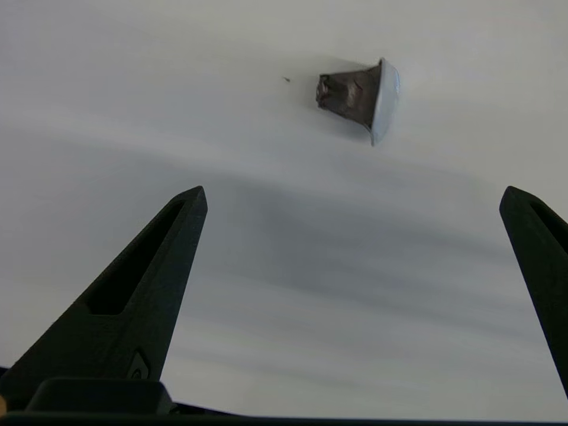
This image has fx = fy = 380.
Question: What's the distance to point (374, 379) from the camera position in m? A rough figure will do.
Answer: 0.22 m.

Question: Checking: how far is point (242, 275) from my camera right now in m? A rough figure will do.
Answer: 0.20 m.

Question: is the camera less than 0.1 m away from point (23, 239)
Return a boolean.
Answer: False

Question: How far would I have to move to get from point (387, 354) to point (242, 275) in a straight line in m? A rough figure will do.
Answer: 0.10 m.

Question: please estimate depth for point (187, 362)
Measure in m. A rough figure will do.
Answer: 0.23 m.

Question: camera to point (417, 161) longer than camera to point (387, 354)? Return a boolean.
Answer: False

